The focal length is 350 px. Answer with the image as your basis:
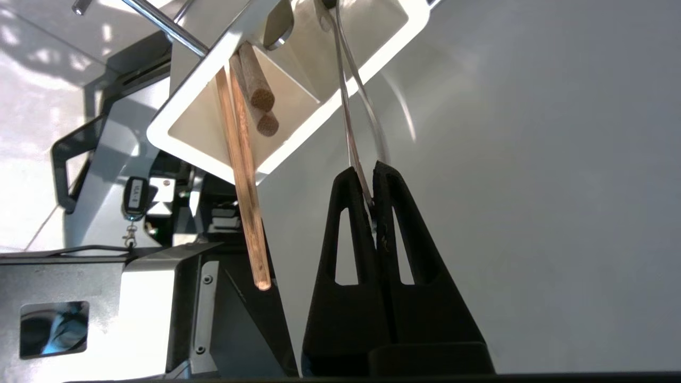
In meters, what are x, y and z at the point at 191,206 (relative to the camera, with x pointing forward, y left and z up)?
(0.712, 0.306, -0.022)

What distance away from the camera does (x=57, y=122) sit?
0.738 meters

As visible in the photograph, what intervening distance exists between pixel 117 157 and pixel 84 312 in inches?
11.70

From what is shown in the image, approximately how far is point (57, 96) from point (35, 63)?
0.067 meters

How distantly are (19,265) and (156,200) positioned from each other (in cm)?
35.0

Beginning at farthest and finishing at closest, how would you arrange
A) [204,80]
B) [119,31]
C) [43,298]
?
[119,31]
[43,298]
[204,80]

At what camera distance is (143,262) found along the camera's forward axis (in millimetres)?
383

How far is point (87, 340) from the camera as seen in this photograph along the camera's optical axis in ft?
1.199

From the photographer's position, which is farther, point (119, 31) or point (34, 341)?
point (119, 31)

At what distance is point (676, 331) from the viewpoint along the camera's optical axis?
10.9 centimetres

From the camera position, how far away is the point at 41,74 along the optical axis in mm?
686

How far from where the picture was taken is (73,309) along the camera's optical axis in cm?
35.7

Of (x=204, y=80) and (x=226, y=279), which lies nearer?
(x=204, y=80)

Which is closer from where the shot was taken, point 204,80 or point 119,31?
point 204,80

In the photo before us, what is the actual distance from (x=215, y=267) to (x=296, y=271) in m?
0.203

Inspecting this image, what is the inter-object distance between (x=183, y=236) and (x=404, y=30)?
26.05 inches

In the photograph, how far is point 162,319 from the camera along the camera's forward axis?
1.295ft

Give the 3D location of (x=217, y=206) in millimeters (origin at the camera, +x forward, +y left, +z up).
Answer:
(728, 257, -23)

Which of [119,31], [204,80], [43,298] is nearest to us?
[204,80]

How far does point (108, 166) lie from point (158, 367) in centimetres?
35.1

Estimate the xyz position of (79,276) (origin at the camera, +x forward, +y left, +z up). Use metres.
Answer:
(0.357, 0.271, -0.084)

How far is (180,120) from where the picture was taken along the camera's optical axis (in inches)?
8.54

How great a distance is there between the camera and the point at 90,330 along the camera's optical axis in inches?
14.38
